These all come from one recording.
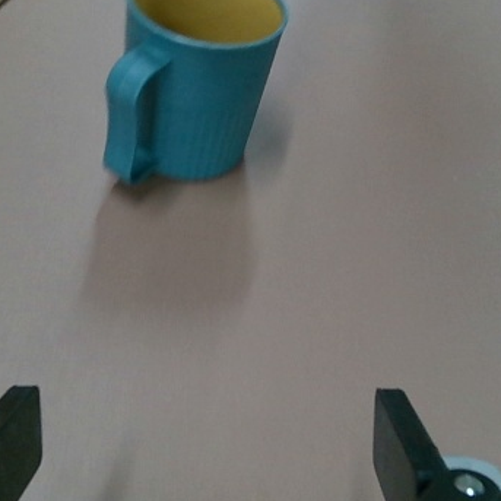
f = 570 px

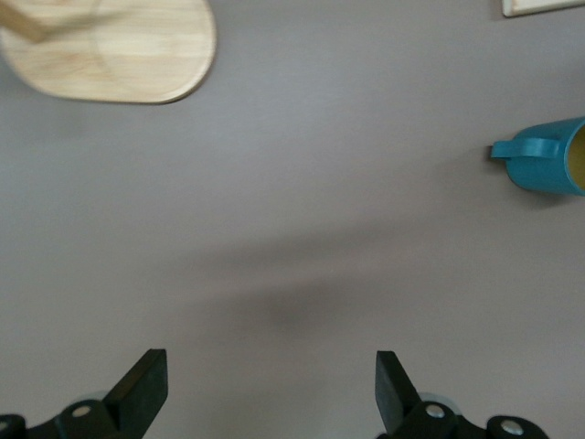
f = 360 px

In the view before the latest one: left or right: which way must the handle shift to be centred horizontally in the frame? right
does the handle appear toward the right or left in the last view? right
